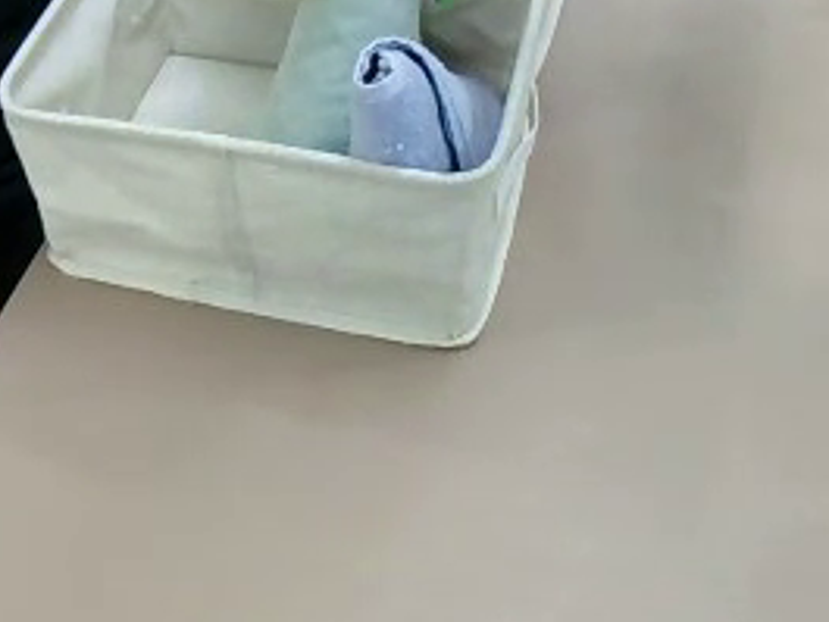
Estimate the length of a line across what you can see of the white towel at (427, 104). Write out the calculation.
Actual span ≈ 5.6 cm
Edge pixels: (419, 166), (434, 58)
Apparent span = √((434 - 419)² + (166 - 58)²) = 109 px
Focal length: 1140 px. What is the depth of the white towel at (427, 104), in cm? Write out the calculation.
Distance from the camera = focal length × actual span / apparent span = 1140 × 5.6 / 109 = 58.6 cm
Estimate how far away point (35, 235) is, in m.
0.964
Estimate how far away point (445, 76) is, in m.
0.567
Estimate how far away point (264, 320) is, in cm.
68.0
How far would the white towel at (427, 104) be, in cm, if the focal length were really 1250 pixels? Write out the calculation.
Distance from the camera = focal length × actual span / apparent span = 1250 × 5.6 / 109 = 64.2 cm
